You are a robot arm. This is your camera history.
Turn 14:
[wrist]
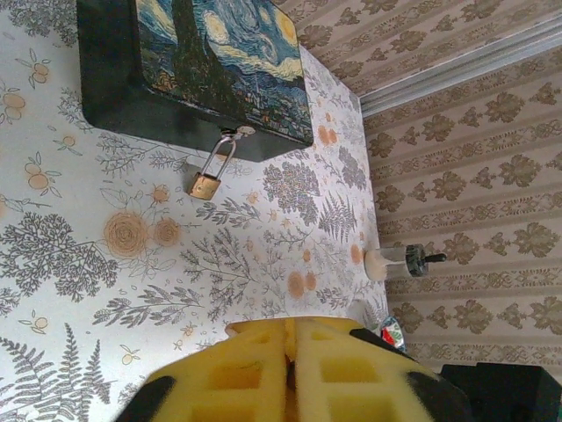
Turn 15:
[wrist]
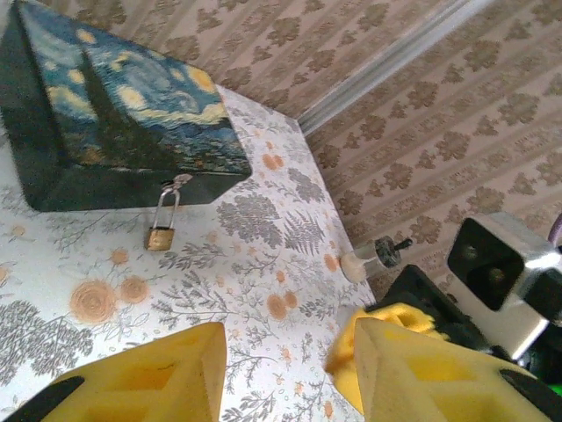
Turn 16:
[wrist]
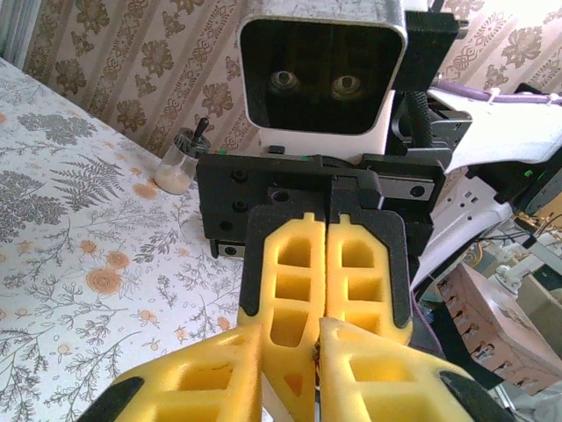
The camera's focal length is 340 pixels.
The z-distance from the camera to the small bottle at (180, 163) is 605mm.
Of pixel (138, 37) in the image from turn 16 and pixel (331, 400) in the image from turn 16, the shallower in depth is pixel (331, 400) in the image from turn 16.
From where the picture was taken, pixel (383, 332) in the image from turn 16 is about 99mm away.
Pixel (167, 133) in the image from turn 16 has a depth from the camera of 741mm.
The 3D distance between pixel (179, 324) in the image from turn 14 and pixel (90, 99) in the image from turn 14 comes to 215mm.
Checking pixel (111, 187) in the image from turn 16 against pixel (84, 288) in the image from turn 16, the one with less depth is pixel (84, 288) in the image from turn 16.
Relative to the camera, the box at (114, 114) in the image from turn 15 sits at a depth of 328mm.
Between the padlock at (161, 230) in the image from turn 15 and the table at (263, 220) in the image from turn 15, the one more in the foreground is the padlock.
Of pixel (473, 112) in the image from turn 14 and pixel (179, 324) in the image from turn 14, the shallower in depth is pixel (179, 324) in the image from turn 14.
